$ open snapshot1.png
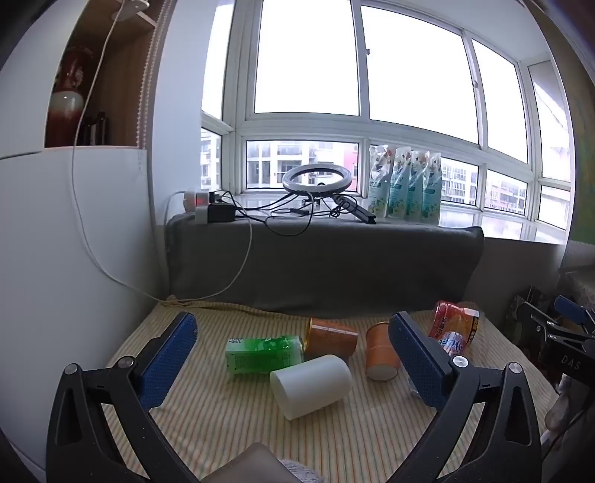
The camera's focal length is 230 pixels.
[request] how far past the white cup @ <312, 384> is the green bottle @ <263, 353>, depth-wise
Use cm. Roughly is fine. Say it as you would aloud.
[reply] six centimetres
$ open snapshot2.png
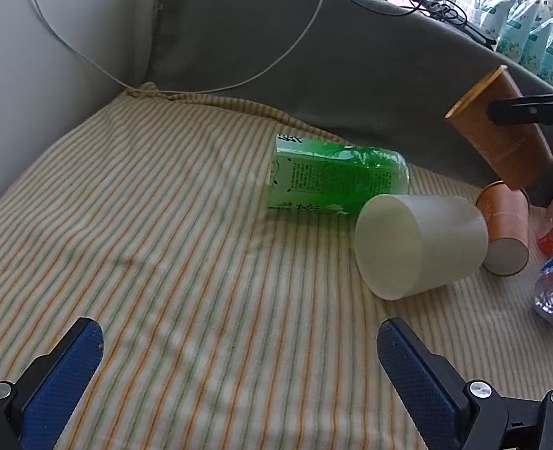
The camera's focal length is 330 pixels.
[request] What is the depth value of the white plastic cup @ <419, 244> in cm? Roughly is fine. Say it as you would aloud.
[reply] nineteen centimetres
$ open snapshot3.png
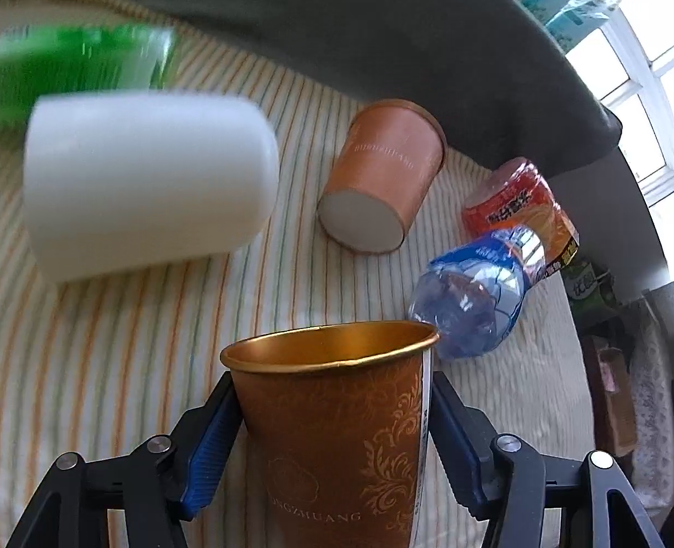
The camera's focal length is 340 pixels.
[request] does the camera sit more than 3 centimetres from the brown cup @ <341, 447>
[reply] yes
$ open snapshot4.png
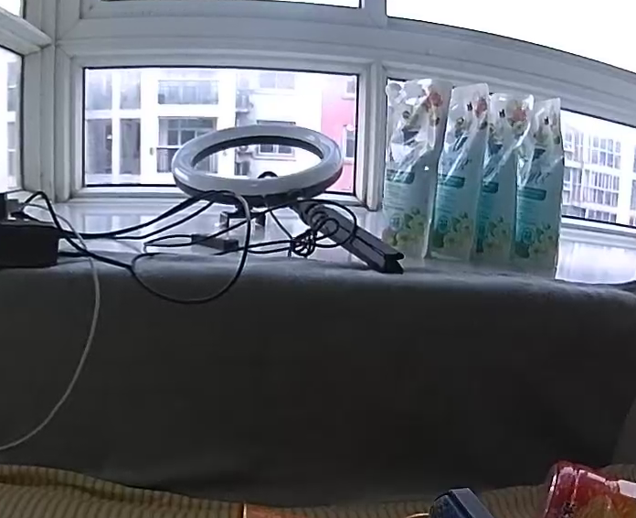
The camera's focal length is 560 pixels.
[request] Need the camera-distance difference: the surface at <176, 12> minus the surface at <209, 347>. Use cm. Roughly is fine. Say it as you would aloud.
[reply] sixty-four centimetres
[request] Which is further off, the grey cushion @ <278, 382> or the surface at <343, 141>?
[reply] the surface at <343, 141>
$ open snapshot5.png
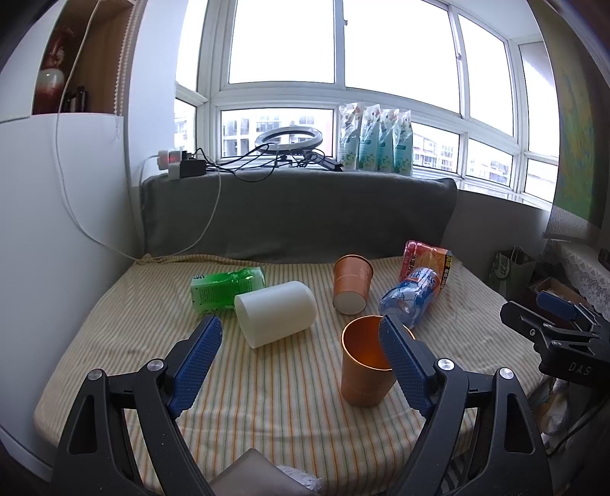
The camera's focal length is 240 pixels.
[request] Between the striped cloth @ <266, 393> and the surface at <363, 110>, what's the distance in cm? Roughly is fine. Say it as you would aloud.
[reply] seventy-four centimetres
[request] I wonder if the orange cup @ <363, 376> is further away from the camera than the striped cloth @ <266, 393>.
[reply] no
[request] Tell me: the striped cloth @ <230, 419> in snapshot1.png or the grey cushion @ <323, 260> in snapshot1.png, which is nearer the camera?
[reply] the striped cloth
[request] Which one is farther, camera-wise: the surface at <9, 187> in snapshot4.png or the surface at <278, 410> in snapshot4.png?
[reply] the surface at <9, 187> in snapshot4.png
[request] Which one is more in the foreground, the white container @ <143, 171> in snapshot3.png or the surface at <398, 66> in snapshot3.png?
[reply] the white container @ <143, 171> in snapshot3.png
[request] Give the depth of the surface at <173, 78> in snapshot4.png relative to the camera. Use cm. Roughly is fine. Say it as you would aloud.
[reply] one hundred twenty-one centimetres
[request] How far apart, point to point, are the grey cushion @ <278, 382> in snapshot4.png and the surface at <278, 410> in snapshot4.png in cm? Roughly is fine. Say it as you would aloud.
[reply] three centimetres
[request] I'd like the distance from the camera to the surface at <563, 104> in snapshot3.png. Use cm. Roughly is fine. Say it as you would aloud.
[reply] thirty-three centimetres
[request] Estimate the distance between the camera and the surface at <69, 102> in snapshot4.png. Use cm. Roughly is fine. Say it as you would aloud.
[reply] one hundred thirteen centimetres
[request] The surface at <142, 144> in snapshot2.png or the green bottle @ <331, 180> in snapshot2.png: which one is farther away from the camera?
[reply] the surface at <142, 144> in snapshot2.png
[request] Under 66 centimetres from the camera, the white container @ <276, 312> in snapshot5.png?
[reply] yes
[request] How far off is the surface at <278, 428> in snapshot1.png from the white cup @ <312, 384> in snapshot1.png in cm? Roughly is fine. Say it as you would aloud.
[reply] eight centimetres
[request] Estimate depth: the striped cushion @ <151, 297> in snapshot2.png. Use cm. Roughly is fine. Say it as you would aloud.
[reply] nineteen centimetres
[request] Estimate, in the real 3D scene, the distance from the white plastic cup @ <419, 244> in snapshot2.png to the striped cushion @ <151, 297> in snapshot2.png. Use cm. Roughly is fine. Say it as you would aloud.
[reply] seventeen centimetres
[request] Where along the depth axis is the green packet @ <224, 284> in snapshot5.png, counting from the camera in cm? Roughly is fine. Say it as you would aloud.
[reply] thirty-four centimetres
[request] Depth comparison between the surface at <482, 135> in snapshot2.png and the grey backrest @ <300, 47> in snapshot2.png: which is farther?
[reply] the grey backrest @ <300, 47> in snapshot2.png
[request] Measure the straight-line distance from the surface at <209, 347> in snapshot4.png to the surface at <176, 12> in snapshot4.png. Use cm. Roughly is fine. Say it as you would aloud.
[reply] ninety-two centimetres
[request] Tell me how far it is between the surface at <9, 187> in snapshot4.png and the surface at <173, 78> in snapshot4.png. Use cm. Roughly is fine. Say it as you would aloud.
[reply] forty-four centimetres
